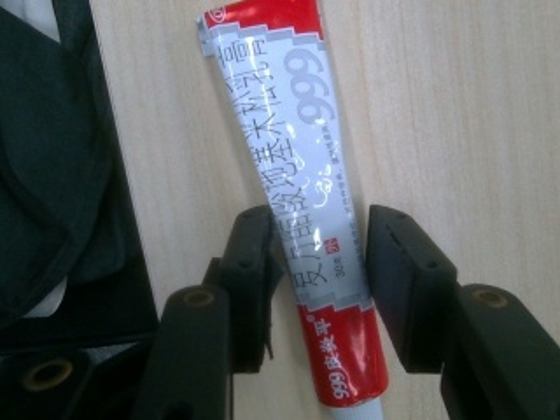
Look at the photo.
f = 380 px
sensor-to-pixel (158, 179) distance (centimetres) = 11.3
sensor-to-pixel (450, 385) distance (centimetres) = 6.6
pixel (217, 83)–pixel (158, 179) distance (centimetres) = 3.3
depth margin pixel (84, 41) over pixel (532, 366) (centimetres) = 13.3
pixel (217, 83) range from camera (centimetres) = 11.0
